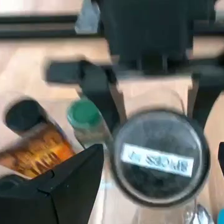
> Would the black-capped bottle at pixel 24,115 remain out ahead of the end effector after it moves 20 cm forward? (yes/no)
no
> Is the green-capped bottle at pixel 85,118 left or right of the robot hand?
It's left for the green-capped bottle at pixel 85,118.
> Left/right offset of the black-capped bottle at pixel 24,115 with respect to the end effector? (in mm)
Just about 147 mm to the left.
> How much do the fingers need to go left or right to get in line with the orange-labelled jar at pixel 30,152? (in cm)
Approximately 13.5 cm to the left.
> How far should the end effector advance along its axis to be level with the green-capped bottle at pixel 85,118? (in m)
Roughly 0.127 m ahead of the tips.
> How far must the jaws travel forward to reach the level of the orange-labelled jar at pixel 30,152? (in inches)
4.0 in from the fingertips.
